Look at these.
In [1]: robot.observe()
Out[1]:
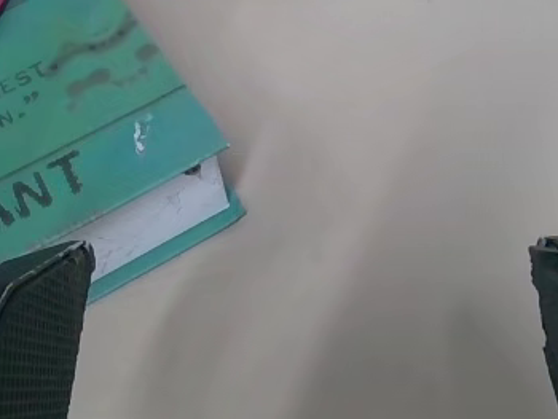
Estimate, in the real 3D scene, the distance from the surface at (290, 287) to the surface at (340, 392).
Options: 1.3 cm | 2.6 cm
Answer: 2.6 cm
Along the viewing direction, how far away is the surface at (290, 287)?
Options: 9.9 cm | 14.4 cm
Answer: 14.4 cm
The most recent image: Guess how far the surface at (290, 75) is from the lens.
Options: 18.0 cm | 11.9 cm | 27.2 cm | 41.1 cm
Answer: 18.0 cm
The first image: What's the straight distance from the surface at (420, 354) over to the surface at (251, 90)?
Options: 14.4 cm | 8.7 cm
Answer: 8.7 cm
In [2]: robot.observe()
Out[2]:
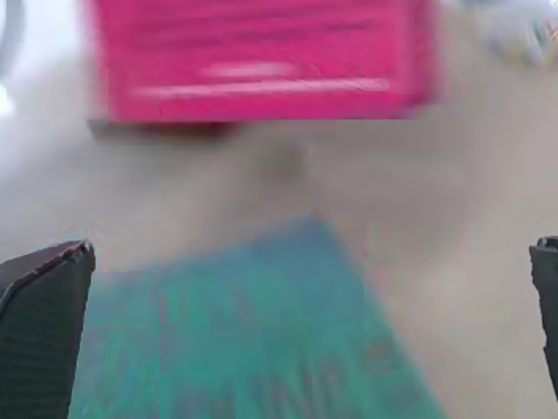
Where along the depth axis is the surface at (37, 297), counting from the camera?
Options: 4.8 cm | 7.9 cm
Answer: 7.9 cm
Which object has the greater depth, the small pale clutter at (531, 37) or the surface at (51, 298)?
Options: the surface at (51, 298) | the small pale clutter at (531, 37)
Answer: the small pale clutter at (531, 37)
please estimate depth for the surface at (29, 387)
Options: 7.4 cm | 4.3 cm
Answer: 7.4 cm
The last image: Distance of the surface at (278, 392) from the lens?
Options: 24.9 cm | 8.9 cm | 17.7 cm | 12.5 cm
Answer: 24.9 cm
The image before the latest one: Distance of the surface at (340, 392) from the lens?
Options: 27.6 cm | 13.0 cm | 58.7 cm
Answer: 13.0 cm
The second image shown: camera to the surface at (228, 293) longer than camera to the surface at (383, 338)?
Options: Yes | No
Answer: Yes
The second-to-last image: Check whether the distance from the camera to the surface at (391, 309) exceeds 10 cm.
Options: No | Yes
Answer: Yes
